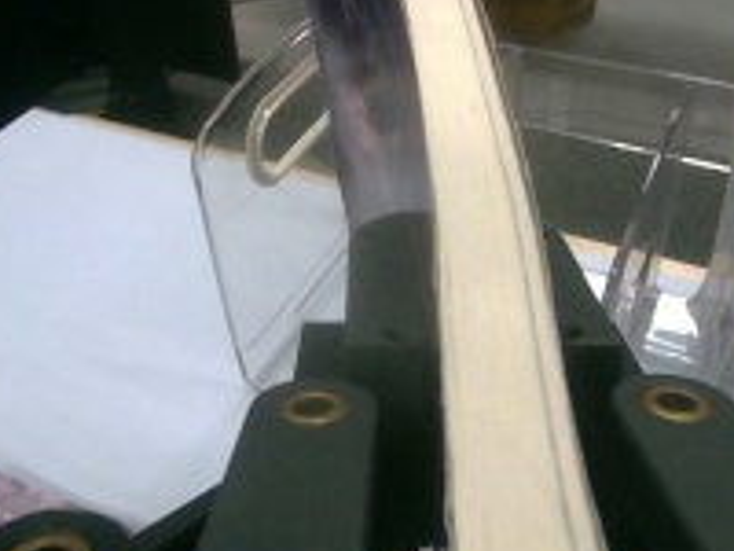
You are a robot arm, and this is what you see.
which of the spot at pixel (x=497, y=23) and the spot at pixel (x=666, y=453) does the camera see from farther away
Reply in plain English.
Of the spot at pixel (x=497, y=23) and the spot at pixel (x=666, y=453), the camera is farther from the spot at pixel (x=497, y=23).
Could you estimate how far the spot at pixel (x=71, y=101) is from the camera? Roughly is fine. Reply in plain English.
From the viewpoint of this photo, the spot at pixel (x=71, y=101) is 169 centimeters away.
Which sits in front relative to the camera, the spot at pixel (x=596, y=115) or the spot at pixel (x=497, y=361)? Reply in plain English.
Comparing the spot at pixel (x=596, y=115) with the spot at pixel (x=497, y=361), the nearer to the camera is the spot at pixel (x=497, y=361).
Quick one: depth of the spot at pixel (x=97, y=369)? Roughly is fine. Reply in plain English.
From the viewpoint of this photo, the spot at pixel (x=97, y=369) is 41 centimeters away.
